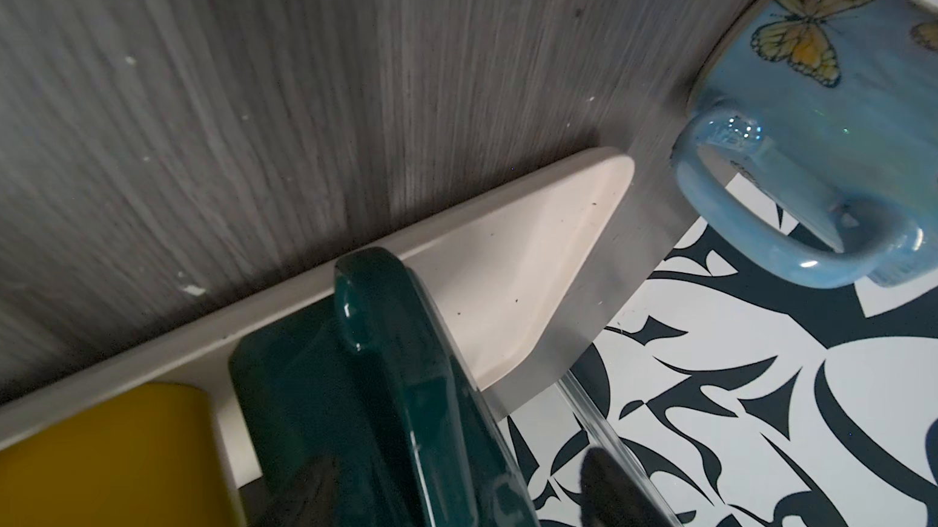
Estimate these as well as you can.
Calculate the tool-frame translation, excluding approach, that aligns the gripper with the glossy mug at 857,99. right by 0.155 m, up by 0.064 m
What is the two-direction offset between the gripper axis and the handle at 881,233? right by 0.156 m, up by 0.024 m
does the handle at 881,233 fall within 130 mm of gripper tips no
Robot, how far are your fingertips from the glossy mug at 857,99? 0.193 m
